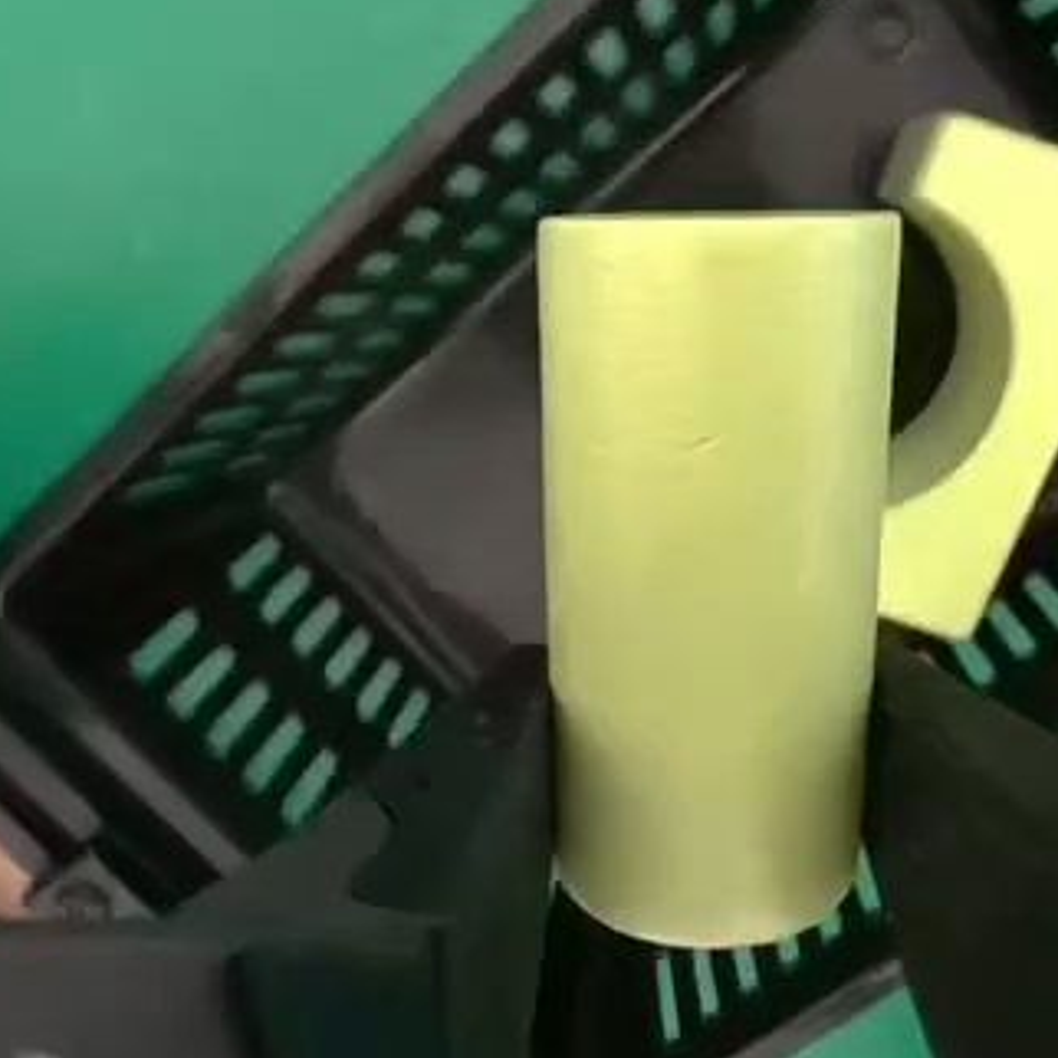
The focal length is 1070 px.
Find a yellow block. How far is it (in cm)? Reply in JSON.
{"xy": [714, 317], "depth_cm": 7.8}
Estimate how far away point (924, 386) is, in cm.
16.4
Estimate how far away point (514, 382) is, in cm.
17.3
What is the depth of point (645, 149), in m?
0.159
